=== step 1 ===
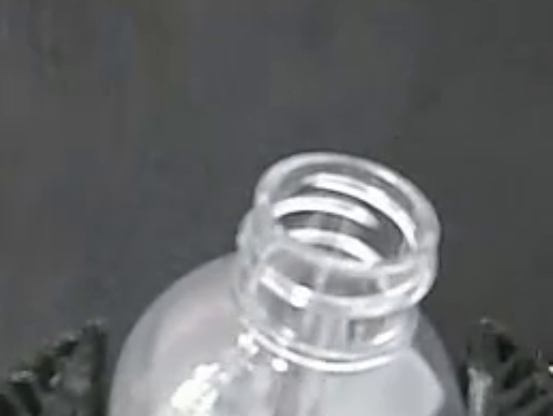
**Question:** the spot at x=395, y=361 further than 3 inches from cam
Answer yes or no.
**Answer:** yes

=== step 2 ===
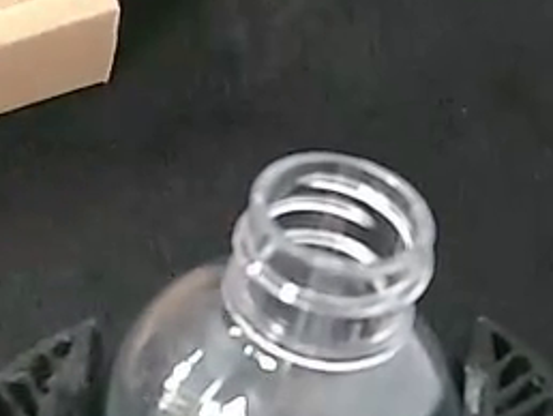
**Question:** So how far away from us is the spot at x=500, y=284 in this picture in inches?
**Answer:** I'd estimate 9.8 inches.

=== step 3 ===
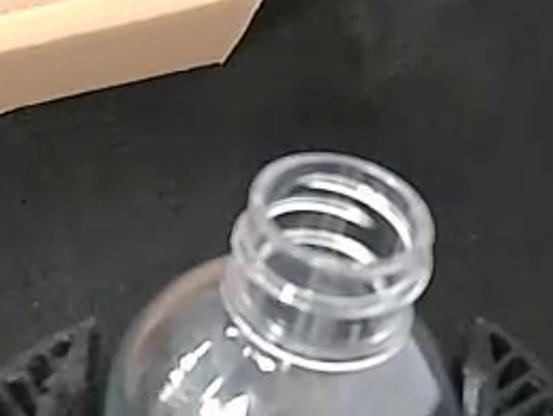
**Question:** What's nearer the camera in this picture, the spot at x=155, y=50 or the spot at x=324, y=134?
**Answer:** The spot at x=155, y=50, by the look of it.

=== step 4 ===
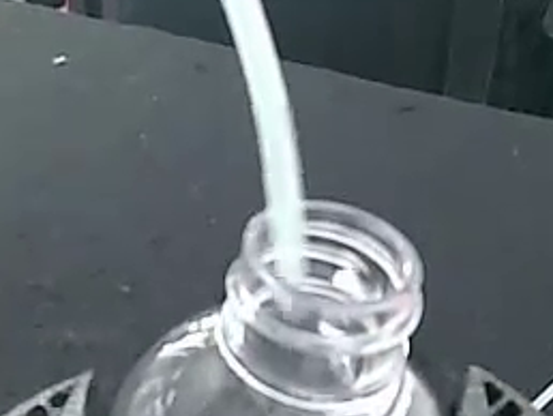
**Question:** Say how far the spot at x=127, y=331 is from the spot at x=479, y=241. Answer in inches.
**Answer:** Roughly 5.8 inches.

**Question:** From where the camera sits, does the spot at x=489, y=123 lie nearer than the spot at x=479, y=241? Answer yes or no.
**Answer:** no

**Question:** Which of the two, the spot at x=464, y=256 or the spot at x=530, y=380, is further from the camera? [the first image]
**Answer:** Probably the spot at x=464, y=256.

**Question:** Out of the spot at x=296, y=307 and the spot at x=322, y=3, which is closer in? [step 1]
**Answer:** That's the spot at x=296, y=307.

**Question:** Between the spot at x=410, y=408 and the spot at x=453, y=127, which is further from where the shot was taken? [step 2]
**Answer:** The farther one is the spot at x=453, y=127.

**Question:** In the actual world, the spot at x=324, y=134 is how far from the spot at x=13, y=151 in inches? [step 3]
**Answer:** Somewhere around 2.9 inches.

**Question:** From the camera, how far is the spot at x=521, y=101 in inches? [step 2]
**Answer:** 10.1 inches, roughly.

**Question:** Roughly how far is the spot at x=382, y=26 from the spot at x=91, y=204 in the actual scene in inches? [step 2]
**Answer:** It comes to 3.4 inches.

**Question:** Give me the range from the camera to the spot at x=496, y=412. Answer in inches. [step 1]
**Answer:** It's roughly 4.6 inches from the lens.

